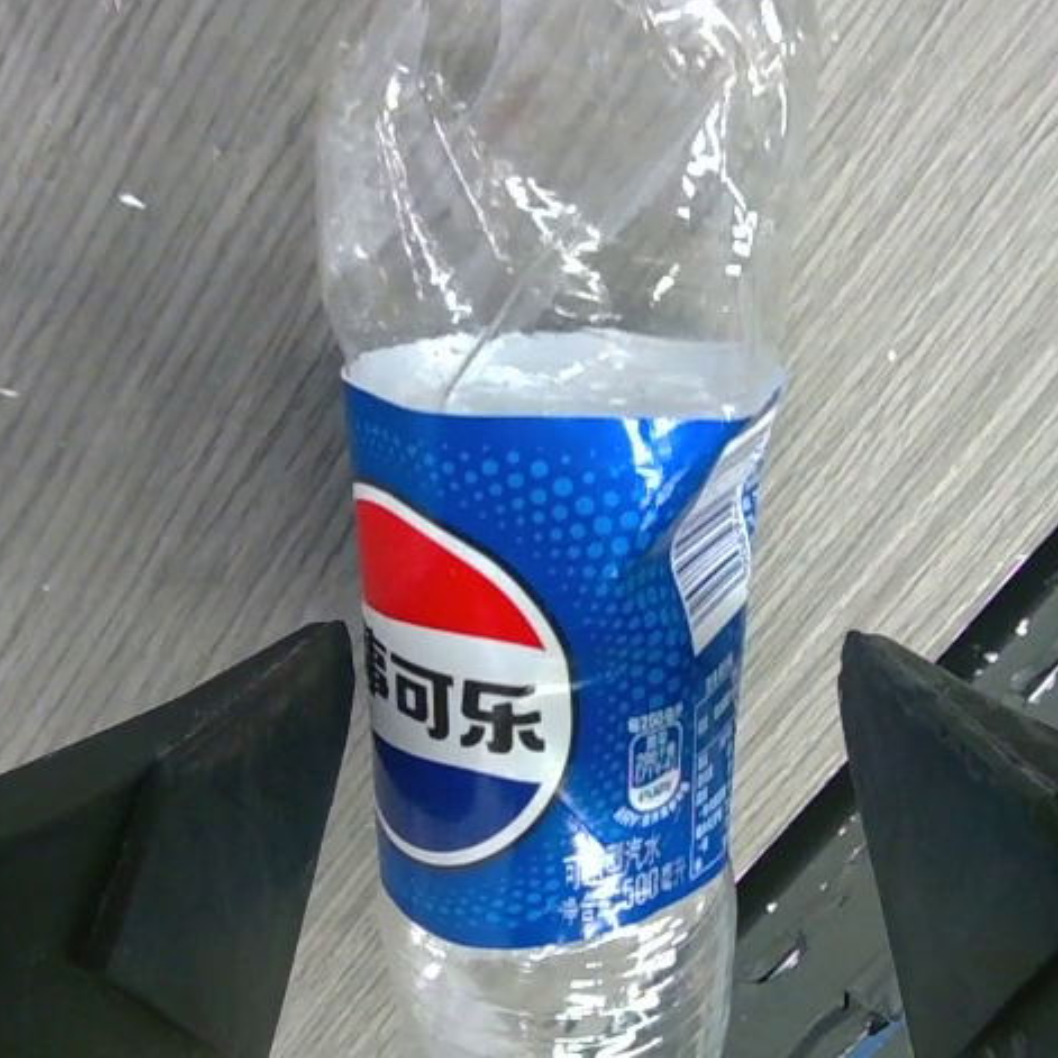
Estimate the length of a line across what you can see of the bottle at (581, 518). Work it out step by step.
Actual span ≈ 4.9 cm
Edges: (358, 518), (753, 518)
Apparent span = 753 - 358 = 395 px
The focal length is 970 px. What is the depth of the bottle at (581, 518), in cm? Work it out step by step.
Depth = focal length · actual span / apparent span = 970 · 4.9 / 395 = 12.0 cm
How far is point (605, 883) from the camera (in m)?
0.123
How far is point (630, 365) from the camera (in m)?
0.112
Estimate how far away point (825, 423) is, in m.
0.176
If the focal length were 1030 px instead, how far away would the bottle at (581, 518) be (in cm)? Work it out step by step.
Depth = focal length · actual span / apparent span = 1030 · 4.9 / 395 = 12.8 cm
